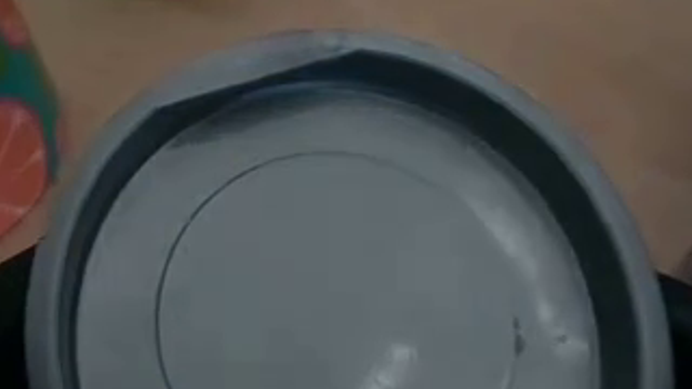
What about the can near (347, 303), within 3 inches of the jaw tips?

Yes

